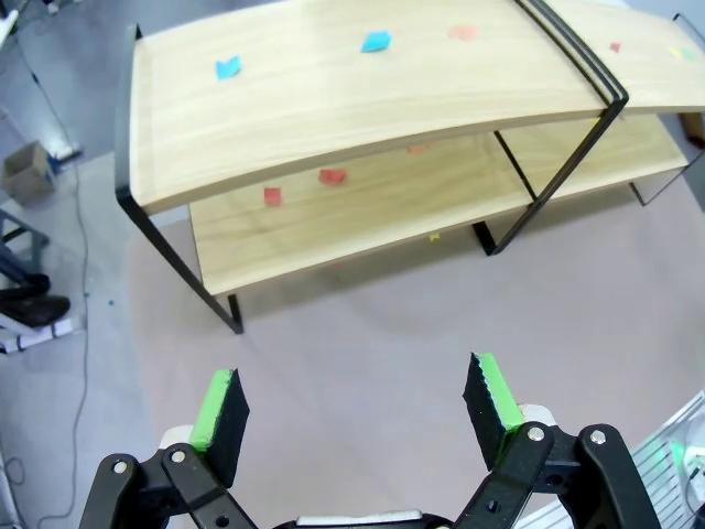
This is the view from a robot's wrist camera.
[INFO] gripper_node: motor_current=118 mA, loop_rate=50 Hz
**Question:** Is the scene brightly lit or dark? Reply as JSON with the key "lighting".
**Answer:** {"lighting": "brightly lit"}

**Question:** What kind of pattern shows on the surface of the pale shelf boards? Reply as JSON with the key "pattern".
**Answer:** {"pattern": "wood grain"}

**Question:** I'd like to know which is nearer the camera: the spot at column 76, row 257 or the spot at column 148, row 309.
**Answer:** the spot at column 148, row 309

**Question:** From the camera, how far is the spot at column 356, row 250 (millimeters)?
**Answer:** 425 mm

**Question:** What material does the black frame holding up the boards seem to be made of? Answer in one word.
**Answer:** Metal

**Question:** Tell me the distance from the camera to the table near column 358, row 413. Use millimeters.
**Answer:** 517 mm

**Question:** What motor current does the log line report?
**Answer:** 118 mA

